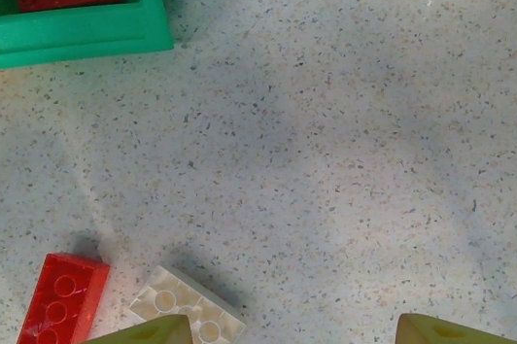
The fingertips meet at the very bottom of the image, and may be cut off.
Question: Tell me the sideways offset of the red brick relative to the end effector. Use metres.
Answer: left 0.138

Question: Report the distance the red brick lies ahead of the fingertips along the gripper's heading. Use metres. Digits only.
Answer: 0.102

